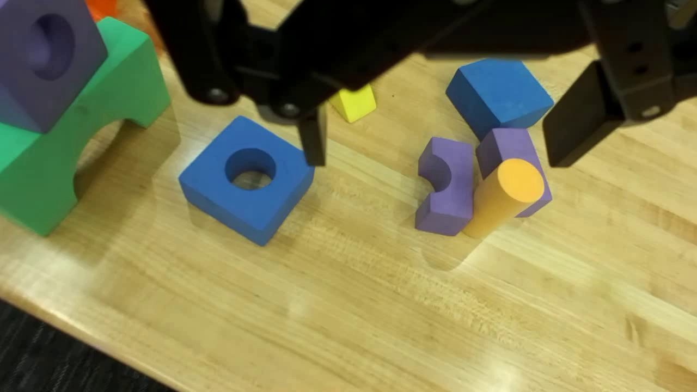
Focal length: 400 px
**Which is nearer in depth, the point at (1,133) or the point at (318,189)?
1. the point at (1,133)
2. the point at (318,189)**
1.

**What distance is there between the point at (1,133) and the point at (318,189)?
1. 0.145 metres
2. 0.247 metres
3. 0.421 metres**
1.

